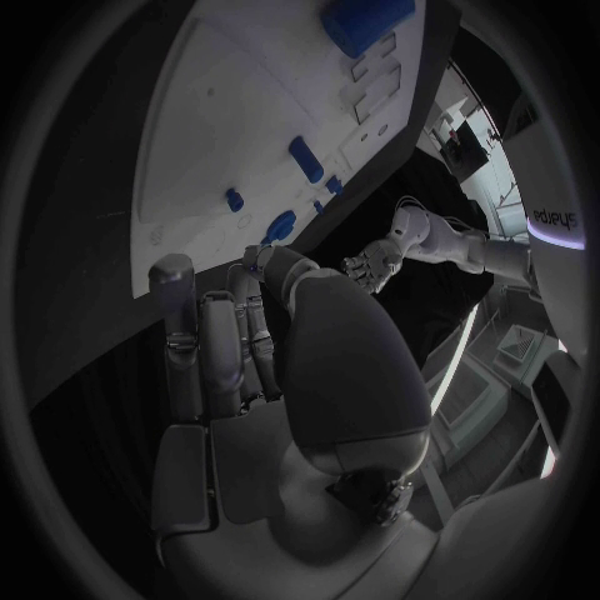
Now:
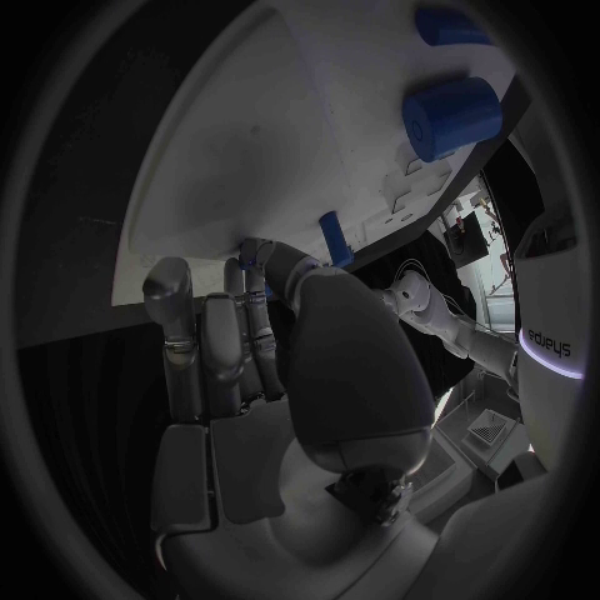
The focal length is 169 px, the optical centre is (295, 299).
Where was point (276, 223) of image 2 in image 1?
[252, 161]
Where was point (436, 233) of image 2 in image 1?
[431, 151]
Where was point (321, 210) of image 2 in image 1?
[288, 139]
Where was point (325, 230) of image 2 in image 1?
[296, 155]
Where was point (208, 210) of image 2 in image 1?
[193, 163]
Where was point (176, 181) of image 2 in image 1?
[166, 146]
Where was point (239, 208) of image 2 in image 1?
[216, 155]
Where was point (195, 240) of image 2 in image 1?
[189, 194]
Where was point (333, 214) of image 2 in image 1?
[299, 139]
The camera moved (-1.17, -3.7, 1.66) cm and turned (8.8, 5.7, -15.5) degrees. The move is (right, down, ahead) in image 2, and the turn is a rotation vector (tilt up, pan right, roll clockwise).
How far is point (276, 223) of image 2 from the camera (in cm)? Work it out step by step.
Match in image 1: (252, 161)
Lens distortion: too large to triangulate
Depth by eye ~ 11.2 cm
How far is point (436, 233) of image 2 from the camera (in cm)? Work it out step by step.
Match in image 1: (431, 151)
Lens distortion: too large to triangulate
Depth by eye ~ 122.3 cm
